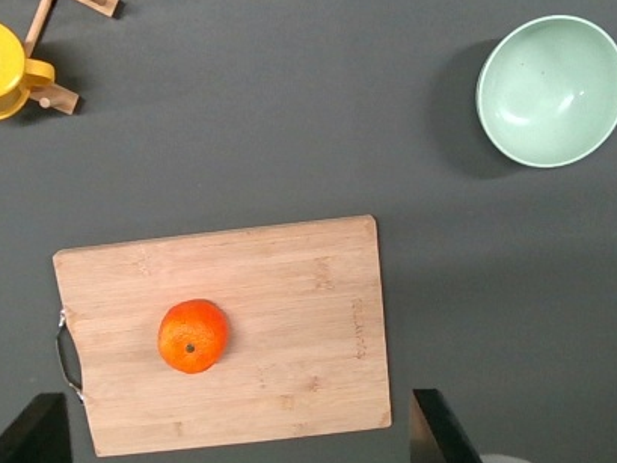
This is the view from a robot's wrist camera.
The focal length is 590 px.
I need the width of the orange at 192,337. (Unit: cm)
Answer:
Around 6.5cm
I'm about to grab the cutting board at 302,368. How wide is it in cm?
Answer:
Around 32.2cm
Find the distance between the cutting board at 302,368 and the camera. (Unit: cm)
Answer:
Around 61.9cm
